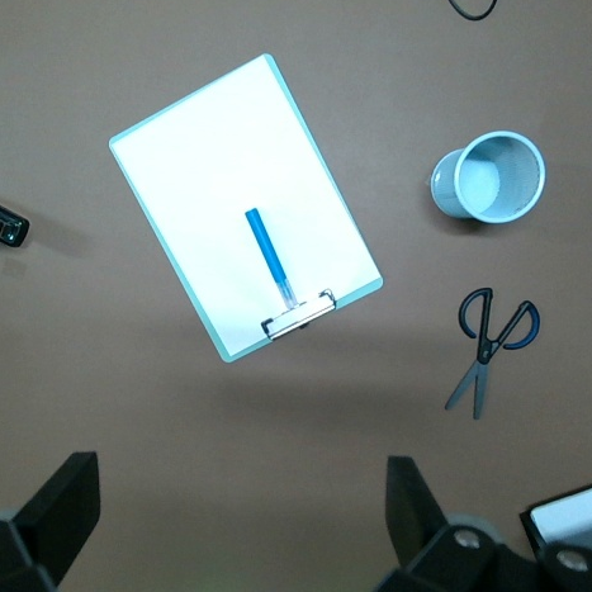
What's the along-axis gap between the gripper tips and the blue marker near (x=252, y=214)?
43.3cm.
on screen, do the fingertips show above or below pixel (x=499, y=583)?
Above.
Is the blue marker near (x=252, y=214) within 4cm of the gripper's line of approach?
No.
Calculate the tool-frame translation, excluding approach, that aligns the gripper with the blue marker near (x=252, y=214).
1.6cm to the left / 9.9cm up.
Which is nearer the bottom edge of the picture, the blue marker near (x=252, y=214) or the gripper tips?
The gripper tips.
